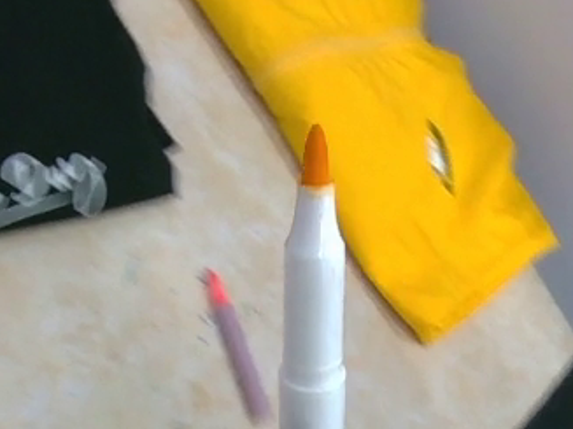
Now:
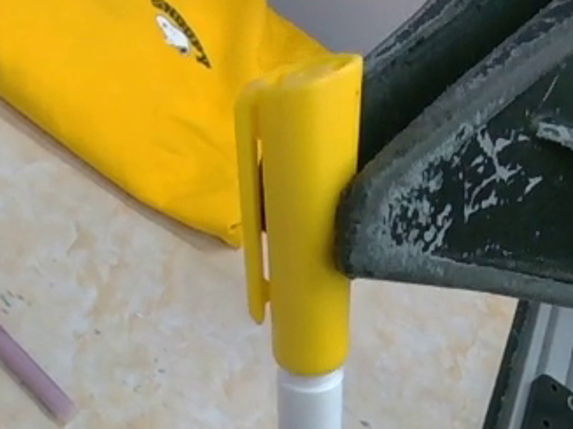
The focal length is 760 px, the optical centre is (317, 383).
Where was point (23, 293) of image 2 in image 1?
[261, 310]
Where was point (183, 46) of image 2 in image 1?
[438, 168]
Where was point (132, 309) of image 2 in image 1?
hidden
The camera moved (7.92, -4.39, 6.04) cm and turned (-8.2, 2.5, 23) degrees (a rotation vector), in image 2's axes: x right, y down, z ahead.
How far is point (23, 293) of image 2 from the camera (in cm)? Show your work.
Same point in image 1: (261, 310)
Lens distortion: small
Without the rotation = (261, 310) rotated by (8.2, -2.5, -23) degrees = (180, 236)
Shift in x = 180 - 23 = 157 px
Pixels from centre = 180 - 317 = -137 px
Depth = (focal length * move right - pixels from centre * move ahead) / shift = (760 * 7.92 - (-137) * 6.04) / 157 = (6019.2 - (-827.48)) / 157 = 6846.68 / 157 = 43.6 cm
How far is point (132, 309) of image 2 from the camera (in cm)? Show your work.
Same point in image 1: hidden, so can't triangulate
Depth: about 46.4 cm
